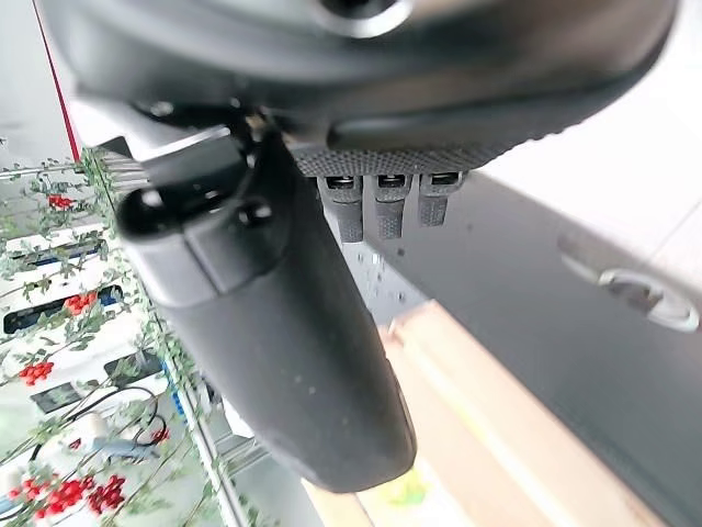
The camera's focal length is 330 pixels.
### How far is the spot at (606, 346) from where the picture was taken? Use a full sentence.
Looking through the camera, the spot at (606, 346) is about 395 mm away.

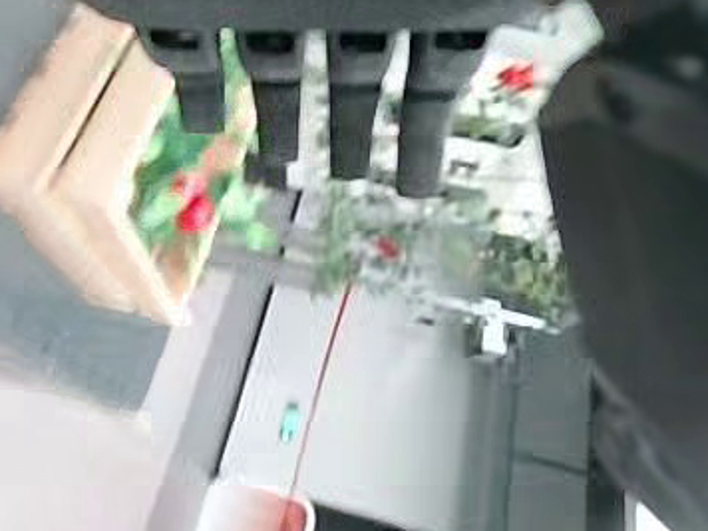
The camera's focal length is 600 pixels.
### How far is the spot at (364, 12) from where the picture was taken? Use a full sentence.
Looking through the camera, the spot at (364, 12) is about 79 mm away.

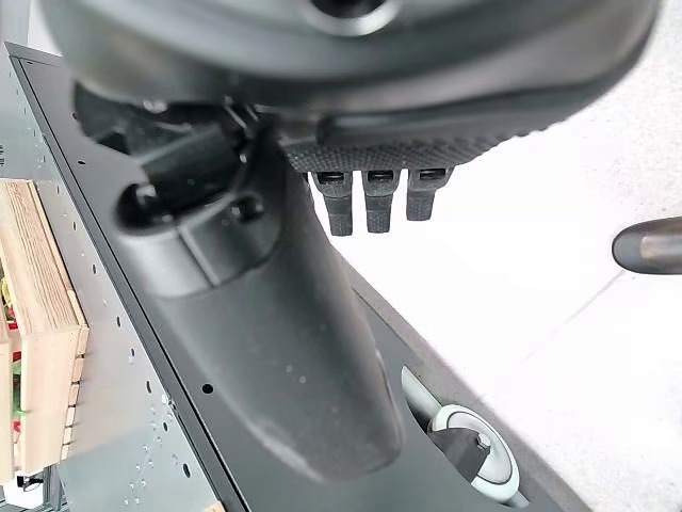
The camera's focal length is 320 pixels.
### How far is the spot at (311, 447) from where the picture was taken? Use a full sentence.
Looking through the camera, the spot at (311, 447) is about 75 mm away.

